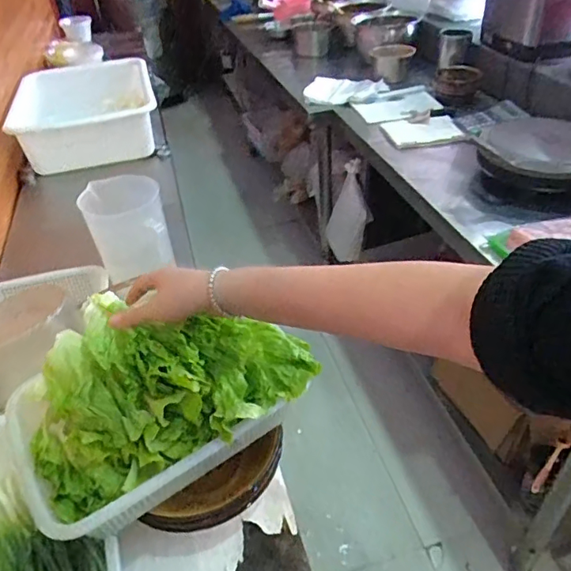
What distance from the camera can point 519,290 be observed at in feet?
1.015

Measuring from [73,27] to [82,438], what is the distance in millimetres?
2215

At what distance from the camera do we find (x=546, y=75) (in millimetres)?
1262

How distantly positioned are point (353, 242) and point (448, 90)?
52.3 centimetres

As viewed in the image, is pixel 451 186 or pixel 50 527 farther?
pixel 451 186

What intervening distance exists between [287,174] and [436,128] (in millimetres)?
803

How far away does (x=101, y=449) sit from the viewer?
48.6cm

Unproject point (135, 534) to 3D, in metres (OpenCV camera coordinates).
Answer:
(-0.168, 0.279, 0.577)

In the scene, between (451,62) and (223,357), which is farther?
(451,62)

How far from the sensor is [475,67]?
1408 mm

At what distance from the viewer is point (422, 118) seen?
4.519ft

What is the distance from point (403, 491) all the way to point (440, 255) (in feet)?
2.332

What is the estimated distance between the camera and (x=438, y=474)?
4.502 feet

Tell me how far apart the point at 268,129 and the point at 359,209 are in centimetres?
89.5

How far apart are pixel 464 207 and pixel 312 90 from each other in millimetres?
677

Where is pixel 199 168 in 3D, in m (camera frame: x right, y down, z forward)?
(-0.352, -0.482, 2.073)

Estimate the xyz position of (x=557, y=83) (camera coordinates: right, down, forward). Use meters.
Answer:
(0.663, -0.493, 1.225)

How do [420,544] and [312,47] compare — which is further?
[312,47]

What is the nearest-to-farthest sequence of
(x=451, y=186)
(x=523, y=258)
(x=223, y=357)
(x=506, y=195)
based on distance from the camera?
(x=523, y=258)
(x=223, y=357)
(x=506, y=195)
(x=451, y=186)

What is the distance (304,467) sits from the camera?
139.9 cm

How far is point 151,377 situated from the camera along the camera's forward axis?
490 mm

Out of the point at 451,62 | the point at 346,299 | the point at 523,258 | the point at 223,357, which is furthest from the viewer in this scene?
the point at 451,62

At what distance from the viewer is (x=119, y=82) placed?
4.811 ft
